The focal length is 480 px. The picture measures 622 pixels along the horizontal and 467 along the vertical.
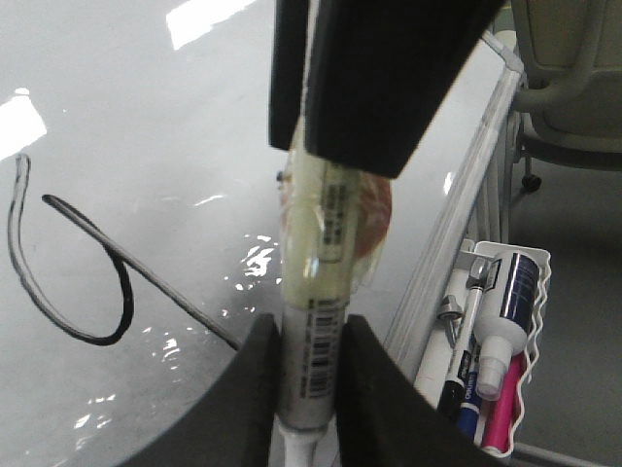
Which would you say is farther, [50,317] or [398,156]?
[50,317]

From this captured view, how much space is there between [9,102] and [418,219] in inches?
8.83

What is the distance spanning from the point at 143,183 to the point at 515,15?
98.4 centimetres

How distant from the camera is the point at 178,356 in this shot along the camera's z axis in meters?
0.184

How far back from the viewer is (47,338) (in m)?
0.165

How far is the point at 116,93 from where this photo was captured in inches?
8.99

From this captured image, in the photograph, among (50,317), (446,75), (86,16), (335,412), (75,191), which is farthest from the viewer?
(86,16)

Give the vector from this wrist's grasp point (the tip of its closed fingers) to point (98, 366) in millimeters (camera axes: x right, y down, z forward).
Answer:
(-74, 20, 52)

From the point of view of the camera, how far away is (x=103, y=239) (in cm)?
19.1

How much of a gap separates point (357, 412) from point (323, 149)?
48 millimetres

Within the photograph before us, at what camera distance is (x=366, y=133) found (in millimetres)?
87

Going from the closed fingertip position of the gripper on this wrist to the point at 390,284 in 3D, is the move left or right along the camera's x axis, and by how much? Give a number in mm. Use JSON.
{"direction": "right", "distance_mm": 43}

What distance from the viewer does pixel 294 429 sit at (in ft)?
0.358

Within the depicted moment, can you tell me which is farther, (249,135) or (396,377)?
(249,135)

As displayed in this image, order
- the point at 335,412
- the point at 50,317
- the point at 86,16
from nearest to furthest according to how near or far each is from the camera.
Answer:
1. the point at 335,412
2. the point at 50,317
3. the point at 86,16

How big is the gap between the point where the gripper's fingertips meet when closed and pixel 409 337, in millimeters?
140

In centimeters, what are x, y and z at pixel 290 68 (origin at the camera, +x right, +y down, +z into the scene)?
(-0.5, -3.4, 11.4)

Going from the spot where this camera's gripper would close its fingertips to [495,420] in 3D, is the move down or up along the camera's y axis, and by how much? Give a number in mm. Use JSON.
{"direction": "down", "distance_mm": 121}

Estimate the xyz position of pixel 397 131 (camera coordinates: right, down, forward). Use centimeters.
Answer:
(1.6, -1.5, 8.8)

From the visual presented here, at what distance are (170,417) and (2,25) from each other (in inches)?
7.24

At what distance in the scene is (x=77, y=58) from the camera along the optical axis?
227mm

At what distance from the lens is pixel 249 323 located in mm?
206

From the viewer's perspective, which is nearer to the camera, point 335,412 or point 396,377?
point 396,377

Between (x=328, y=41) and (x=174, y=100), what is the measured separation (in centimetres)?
18.5

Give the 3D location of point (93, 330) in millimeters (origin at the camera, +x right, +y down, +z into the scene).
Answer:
(-78, 42, 173)

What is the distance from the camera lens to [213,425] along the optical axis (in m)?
0.069

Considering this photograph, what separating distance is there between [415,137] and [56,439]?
0.145m
